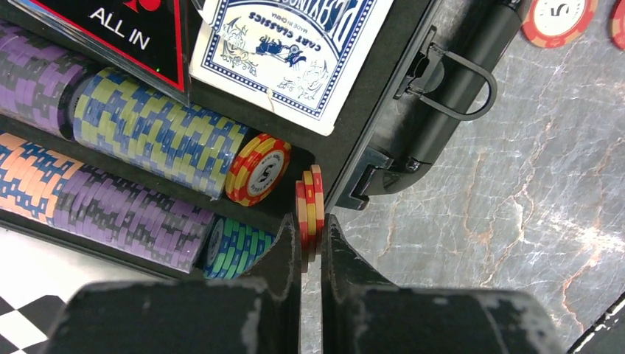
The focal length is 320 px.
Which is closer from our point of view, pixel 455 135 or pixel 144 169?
pixel 144 169

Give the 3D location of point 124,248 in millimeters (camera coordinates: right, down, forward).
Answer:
(-96, 35, 158)

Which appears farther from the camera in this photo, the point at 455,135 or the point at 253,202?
the point at 455,135

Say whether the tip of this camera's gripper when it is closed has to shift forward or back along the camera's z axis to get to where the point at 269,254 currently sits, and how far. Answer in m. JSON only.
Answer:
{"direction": "back", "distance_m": 0.057}

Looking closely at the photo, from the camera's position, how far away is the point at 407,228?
0.232 metres

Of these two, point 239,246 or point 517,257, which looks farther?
point 517,257

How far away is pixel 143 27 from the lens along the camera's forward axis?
12.2cm

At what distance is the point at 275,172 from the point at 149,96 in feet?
0.225

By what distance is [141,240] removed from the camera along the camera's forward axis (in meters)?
0.155

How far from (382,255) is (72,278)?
0.205 m

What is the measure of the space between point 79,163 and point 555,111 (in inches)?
10.71

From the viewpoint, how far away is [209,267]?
169mm

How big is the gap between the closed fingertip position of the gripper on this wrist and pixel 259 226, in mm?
37

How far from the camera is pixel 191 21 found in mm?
125

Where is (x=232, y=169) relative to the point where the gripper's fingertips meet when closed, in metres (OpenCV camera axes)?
(-0.036, -0.023, -0.006)

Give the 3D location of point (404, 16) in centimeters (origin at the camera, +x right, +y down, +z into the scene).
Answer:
(3.6, -6.6, 12.9)

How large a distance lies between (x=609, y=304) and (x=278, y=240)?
31.0 centimetres

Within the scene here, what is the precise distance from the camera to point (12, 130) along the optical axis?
0.492ft

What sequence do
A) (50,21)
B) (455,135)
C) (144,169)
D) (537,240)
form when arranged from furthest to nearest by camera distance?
(537,240)
(455,135)
(144,169)
(50,21)

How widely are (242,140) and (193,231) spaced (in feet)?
0.176

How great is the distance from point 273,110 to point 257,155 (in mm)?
21

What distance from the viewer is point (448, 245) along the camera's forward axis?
0.238 meters

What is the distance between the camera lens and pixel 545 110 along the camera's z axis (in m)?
0.198

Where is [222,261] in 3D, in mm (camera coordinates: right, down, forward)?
(-48, 43, 162)

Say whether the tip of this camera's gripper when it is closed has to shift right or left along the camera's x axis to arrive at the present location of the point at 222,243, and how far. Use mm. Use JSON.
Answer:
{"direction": "left", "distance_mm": 47}

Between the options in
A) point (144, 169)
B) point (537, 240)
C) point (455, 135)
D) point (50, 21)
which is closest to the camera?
point (50, 21)

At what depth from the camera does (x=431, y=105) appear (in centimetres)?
17.1
